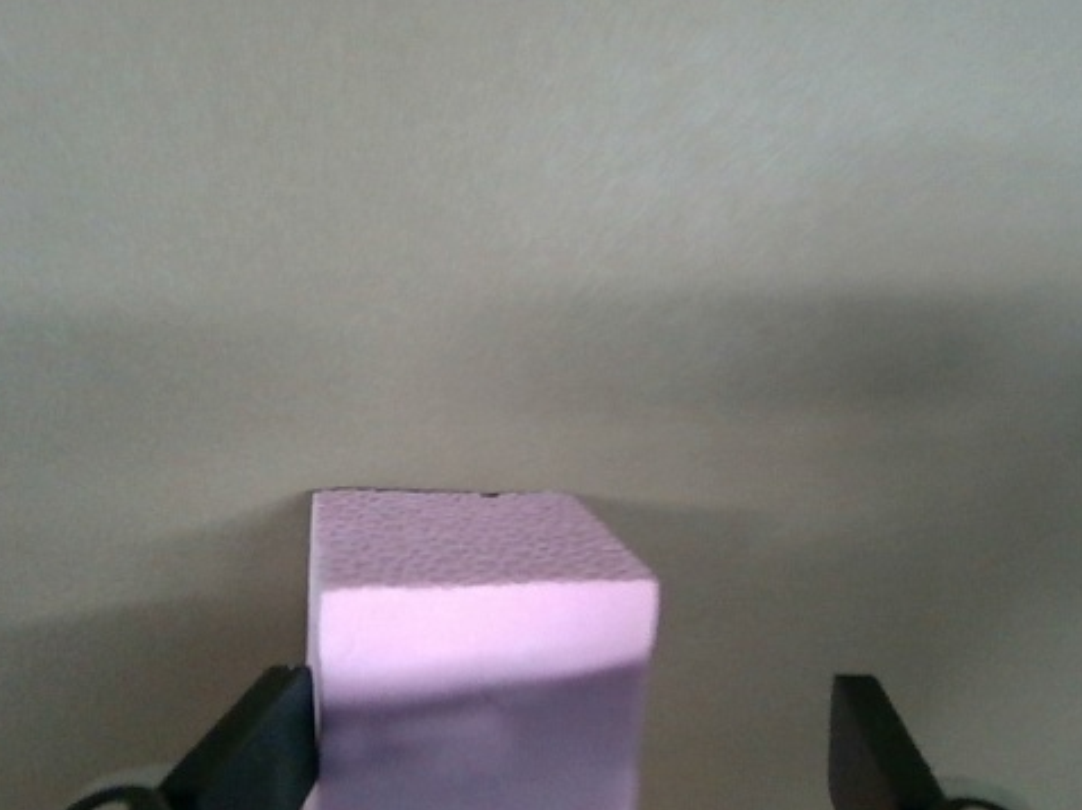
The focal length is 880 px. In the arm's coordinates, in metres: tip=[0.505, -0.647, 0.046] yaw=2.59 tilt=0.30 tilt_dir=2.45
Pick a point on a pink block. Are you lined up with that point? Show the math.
Pink block: at (483, 625)
Spot straight below the gripper: (574, 718)
Error right in the picture ≈ -0.017 m
Error up in the picture ≈ 0.024 m
Picture right, in the arm's axes = (cos(yaw), sin(yaw)) = (cos(2.59), sin(2.59)) = (-0.852, 0.524)
Picture up, in the arm's axes = (-sin(yaw), cos(yaw)) = (-0.524, -0.852)
Move = error right × picture right + error up × picture up = -0.017 × (-0.852, 0.524) + 0.024 × (-0.524, -0.852) = (0.002, -0.029) m
Goal = tip + move = (0.505, -0.647) + (0.002, -0.029) = (0.507, -0.676) m
Distance to move = √(0.002² + (-0.029)²) = 0.029 m
Lined up (within 0.02 m)? 0.029 ≥ 0.02, so no
